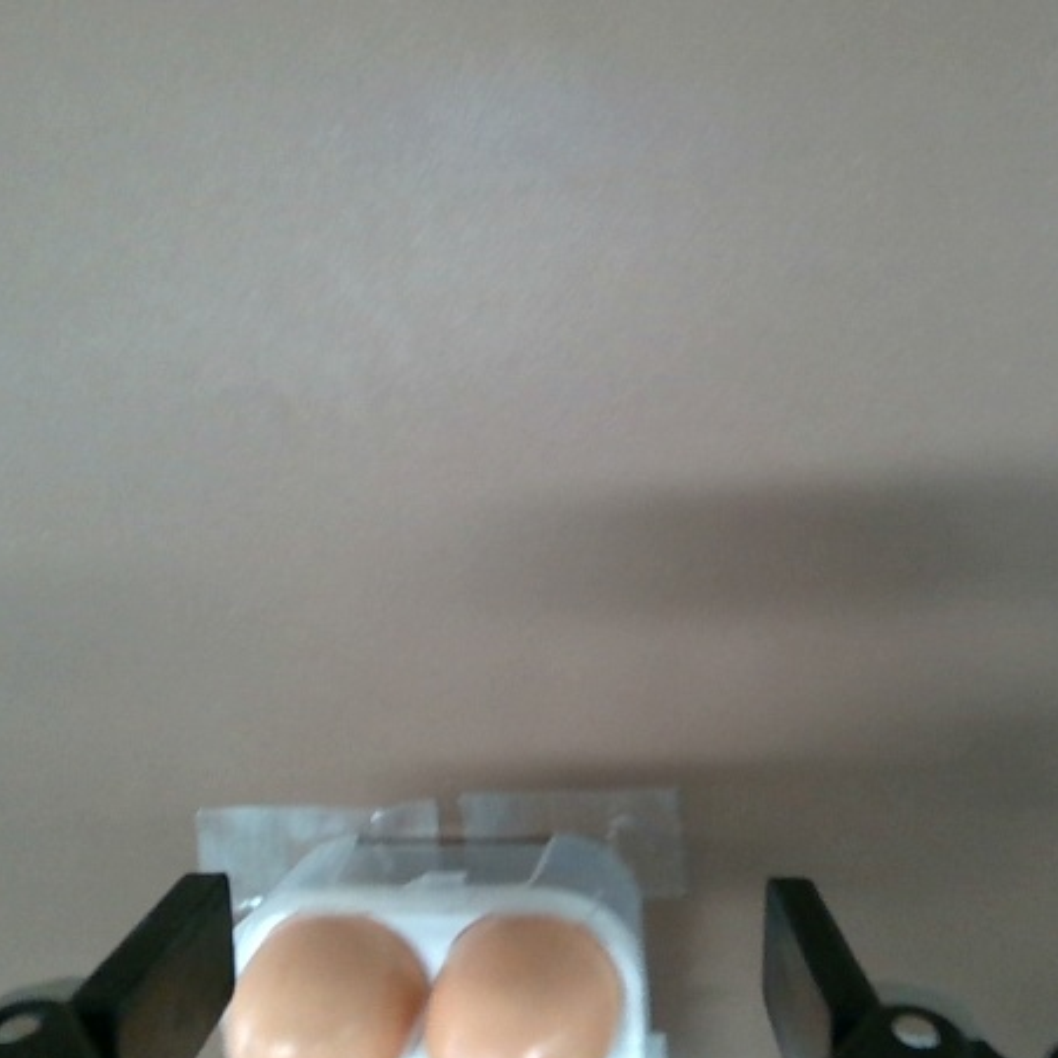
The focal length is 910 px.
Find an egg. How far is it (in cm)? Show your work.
Position in the image: (526, 998)
Edge pixels: (428, 1020), (618, 1020)
Size in the image = 618 - 428 = 190 px
True size: about 4.1 cm
Depth = focal length * true size / size in the image = 910 * 4.1 / 190 = 19.6 cm
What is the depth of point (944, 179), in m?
0.200
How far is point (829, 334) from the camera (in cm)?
20.9
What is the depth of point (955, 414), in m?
0.209
